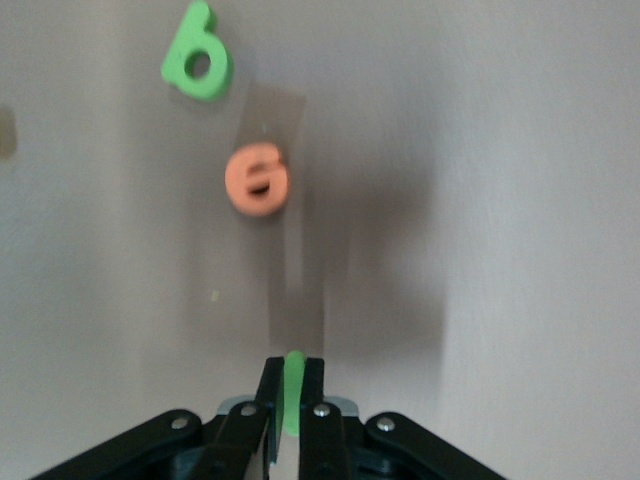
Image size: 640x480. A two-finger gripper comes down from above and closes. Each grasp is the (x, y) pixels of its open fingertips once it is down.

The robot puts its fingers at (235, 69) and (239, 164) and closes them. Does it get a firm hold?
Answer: No

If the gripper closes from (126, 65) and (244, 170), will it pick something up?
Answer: No

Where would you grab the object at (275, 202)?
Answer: [[261, 118], [261, 235]]

